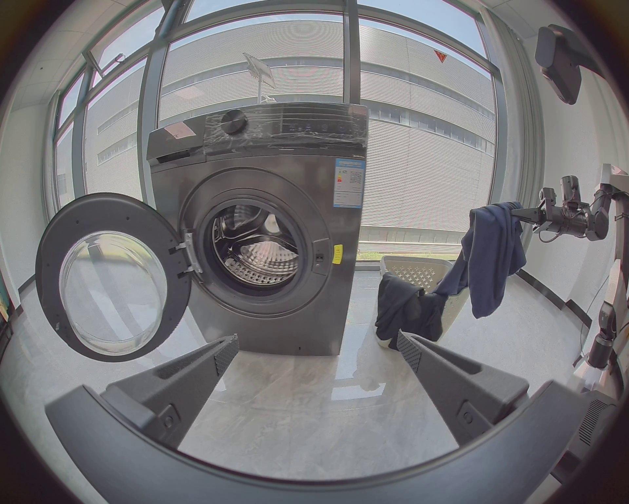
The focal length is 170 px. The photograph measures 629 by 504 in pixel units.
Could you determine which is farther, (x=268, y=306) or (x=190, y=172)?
(x=268, y=306)

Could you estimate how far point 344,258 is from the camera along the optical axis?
440 millimetres

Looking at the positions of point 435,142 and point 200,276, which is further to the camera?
point 435,142

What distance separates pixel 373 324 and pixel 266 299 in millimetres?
584

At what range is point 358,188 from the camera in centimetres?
36.6

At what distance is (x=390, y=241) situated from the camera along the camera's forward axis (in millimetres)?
1294

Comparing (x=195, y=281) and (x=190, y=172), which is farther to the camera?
(x=195, y=281)

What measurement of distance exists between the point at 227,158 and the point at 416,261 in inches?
32.70

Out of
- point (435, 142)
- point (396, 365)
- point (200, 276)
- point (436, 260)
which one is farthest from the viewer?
point (435, 142)

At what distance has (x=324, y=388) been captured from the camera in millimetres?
514

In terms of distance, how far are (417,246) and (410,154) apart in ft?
2.44

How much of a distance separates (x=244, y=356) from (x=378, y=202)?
122.6 centimetres

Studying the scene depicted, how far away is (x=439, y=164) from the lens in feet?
3.40

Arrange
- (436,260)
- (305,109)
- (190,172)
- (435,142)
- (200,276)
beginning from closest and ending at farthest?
(305,109)
(190,172)
(200,276)
(436,260)
(435,142)

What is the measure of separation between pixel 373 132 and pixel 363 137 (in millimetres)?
914

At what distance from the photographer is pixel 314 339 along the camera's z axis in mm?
577

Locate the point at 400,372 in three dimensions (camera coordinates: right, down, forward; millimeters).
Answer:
(350, 488, 549)

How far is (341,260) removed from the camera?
0.44 m

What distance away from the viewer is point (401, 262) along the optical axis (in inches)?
28.95

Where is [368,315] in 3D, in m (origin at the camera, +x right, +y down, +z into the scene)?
(0.294, 0.344, 0.859)

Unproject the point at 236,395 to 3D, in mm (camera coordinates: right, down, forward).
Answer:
(-277, 515, 463)

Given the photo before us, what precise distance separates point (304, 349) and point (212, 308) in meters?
0.38

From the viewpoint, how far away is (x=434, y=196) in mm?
1141
